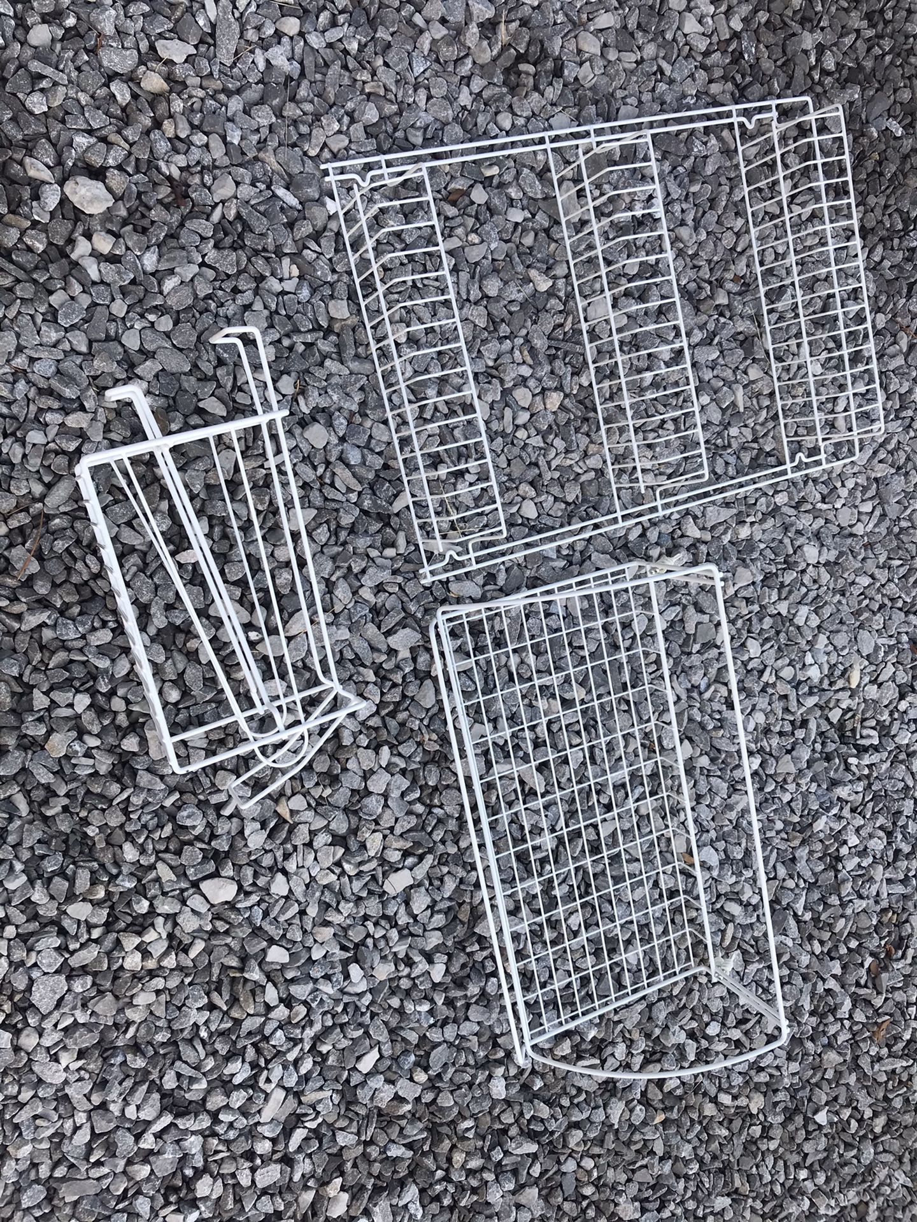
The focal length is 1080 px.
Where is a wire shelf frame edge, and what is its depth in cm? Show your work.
Pixel: (682, 492)
Edge pixels: (389, 410), (858, 258)
Span in pixels = sqrt((858 - 389)^2 + (410 - 258)^2) = 493 px
Physical span: about 42.0 cm
Depth = focal length * physical span / span in pixels = 1080 * 42.0 / 493 = 92.0 cm
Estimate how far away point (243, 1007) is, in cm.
86.7
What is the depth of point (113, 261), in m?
0.825
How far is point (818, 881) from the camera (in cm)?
103.5
